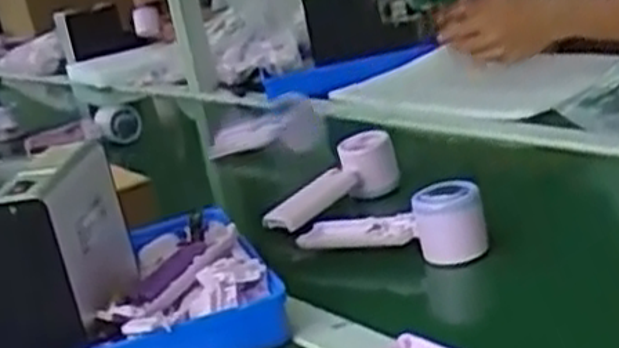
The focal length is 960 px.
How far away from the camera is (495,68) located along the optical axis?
49.18 inches

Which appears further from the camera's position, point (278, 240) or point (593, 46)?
point (593, 46)

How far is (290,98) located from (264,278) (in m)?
0.456

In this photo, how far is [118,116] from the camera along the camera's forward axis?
1.308m

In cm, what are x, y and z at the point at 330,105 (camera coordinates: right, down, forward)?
(3.0, -9.5, 134.5)

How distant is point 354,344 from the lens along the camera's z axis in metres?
0.671

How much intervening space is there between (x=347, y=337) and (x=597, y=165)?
0.553 metres

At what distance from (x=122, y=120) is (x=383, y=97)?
36.7cm

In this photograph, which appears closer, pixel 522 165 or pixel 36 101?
pixel 522 165

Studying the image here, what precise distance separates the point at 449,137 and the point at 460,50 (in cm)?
17.1

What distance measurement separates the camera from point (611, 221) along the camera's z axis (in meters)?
1.224

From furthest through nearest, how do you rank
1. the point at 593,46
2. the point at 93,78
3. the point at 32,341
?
the point at 93,78 → the point at 593,46 → the point at 32,341

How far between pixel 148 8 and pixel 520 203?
103.3 cm

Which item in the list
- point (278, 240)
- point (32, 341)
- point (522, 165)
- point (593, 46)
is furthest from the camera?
point (593, 46)

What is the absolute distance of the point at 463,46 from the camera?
50.71 inches

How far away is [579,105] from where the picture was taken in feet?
3.281

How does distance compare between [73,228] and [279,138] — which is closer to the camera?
[73,228]

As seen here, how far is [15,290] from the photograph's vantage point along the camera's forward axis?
64.3 centimetres

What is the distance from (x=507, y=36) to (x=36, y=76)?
1174 mm

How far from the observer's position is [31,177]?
0.656 m

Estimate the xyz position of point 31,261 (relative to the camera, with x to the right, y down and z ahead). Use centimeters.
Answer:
(-18.3, 5.8, 63.6)

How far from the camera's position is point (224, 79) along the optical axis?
163.4cm

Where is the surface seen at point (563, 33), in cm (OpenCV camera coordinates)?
(33.7, -18.6, 127.3)
